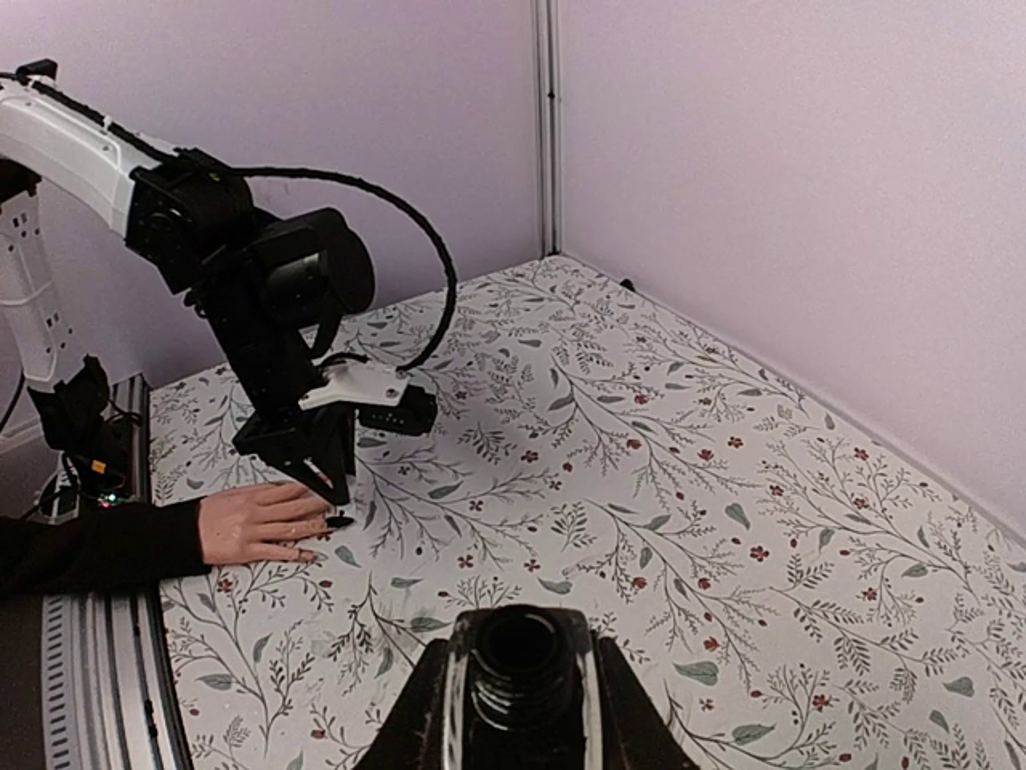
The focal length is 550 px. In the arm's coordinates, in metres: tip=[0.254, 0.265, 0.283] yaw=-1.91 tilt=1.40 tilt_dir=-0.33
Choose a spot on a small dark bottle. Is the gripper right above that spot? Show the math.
Small dark bottle: at (521, 661)
Going straight down, the gripper lands at: (522, 661)
Offset right in the image ≈ 0.000 m
Offset up in the image ≈ -0.009 m
Image right, in the arm's axes = (cos(yaw), sin(yaw)) = (cos(-1.91), sin(-1.91)) = (-0.333, -0.943)
Image up, in the arm's axes = (-sin(yaw), cos(yaw)) = (0.943, -0.333)
Move = offset right * image right + offset up * image up = 0.000 * (-0.333, -0.943) + (-0.009) * (0.943, -0.333) = (-0.008, 0.003) m
Target = tip + move = (0.254, 0.265) + (-0.008, 0.003) = (0.246, 0.268) m
Distance to move = sqrt((-0.008)^2 + 0.003^2) = 0.009 m
Lined up (within 0.02 m)? 0.009 < 0.02, so yes
